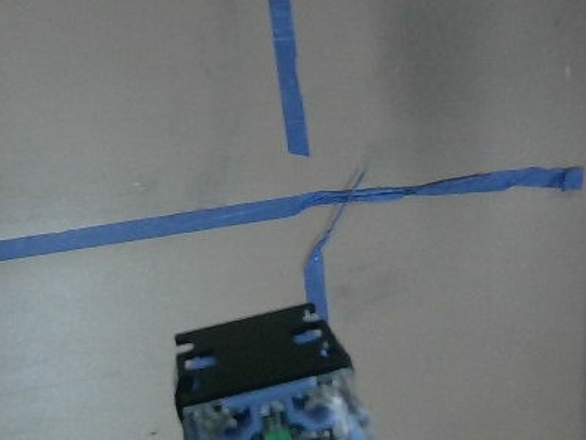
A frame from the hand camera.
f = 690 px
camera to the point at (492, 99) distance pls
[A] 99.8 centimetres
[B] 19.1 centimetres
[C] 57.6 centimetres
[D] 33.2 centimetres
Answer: D
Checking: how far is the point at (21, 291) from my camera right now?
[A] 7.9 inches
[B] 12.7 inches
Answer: B
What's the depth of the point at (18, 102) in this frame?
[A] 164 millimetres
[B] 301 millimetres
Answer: B
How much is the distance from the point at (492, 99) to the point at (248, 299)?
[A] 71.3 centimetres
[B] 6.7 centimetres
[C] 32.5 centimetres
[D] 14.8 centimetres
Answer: D
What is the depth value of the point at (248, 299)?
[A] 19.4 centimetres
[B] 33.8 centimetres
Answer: B
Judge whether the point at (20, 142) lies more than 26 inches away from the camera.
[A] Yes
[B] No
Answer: B
